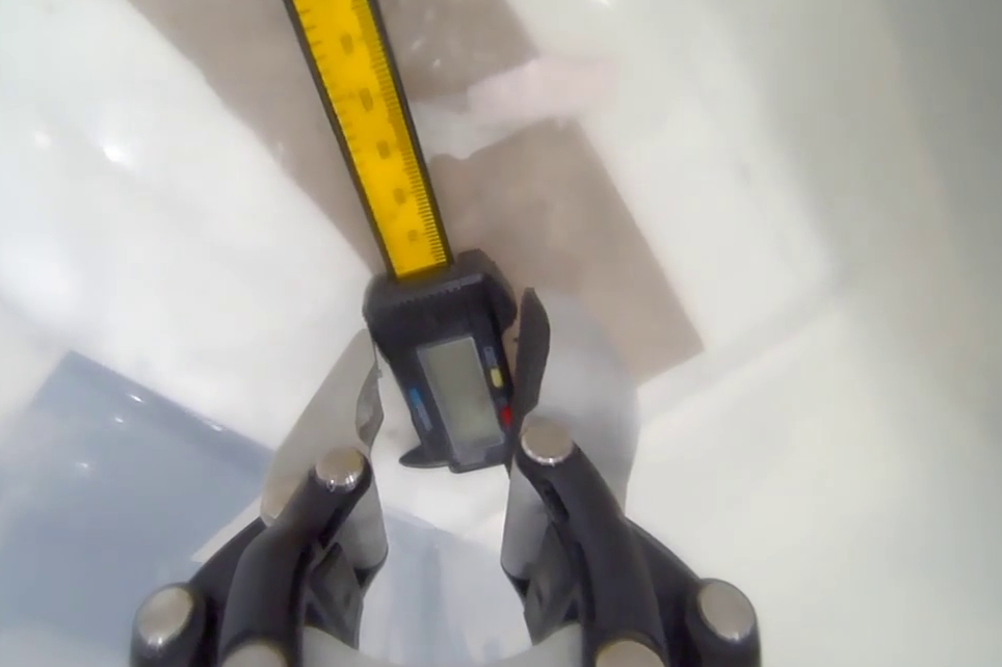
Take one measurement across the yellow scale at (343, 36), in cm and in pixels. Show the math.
True span ≈ 1.5 cm
Edge pixels: (306, 50), (381, 22)
Span in pixels = √((381 − 306)² + (50 − 22)²) = 80 px
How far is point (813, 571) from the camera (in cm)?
23.8
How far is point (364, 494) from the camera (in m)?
0.085
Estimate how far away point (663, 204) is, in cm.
12.4
